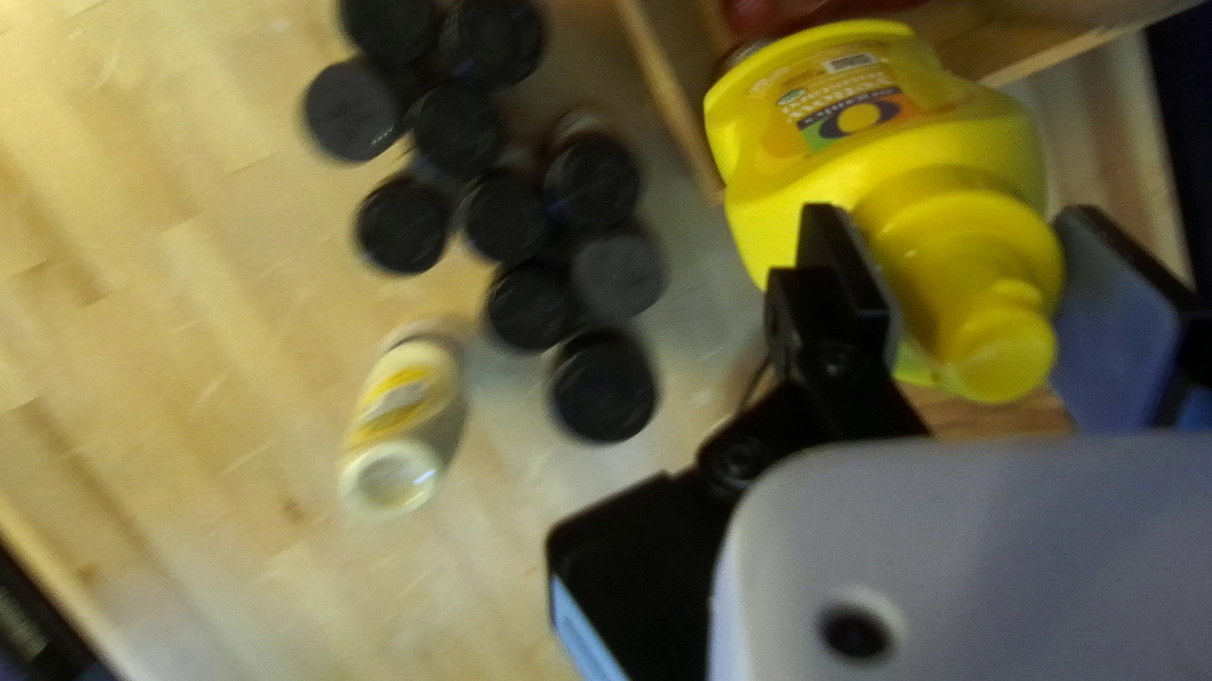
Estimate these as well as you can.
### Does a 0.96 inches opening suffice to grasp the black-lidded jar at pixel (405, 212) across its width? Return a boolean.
false

